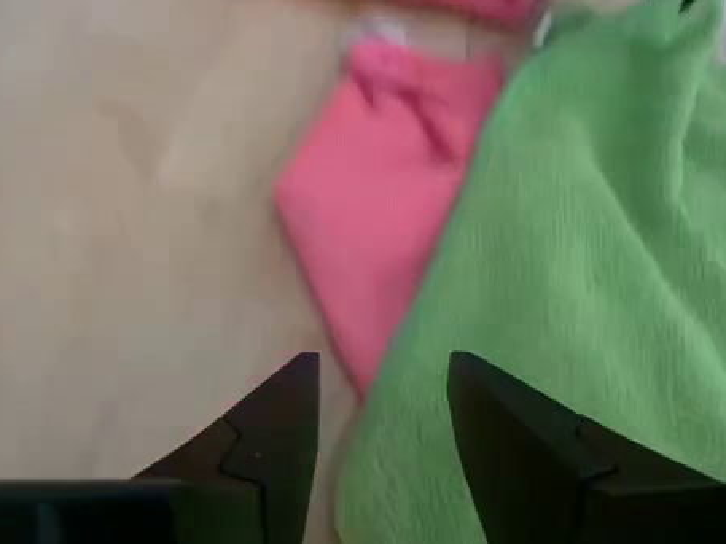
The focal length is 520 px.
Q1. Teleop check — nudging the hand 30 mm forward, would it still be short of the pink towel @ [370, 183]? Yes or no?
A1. yes

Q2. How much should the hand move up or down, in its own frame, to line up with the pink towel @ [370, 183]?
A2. 29 mm up

